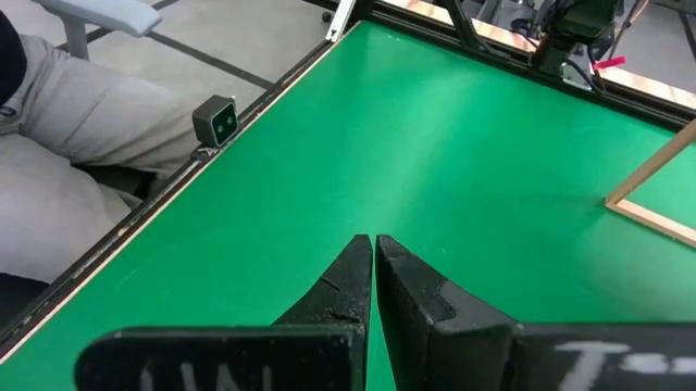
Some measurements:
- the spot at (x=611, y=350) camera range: 35 mm
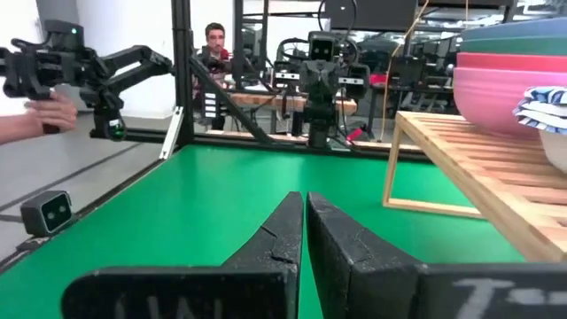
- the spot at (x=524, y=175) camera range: 210 mm
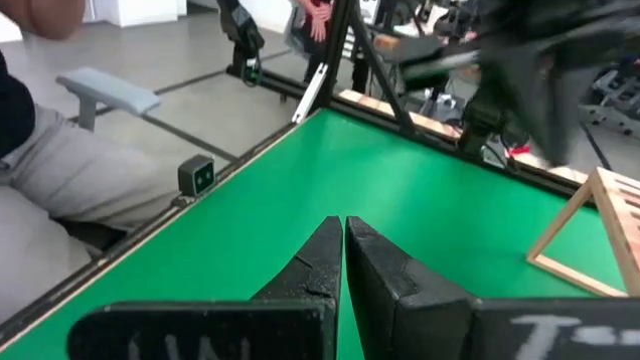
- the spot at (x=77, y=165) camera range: 677 mm
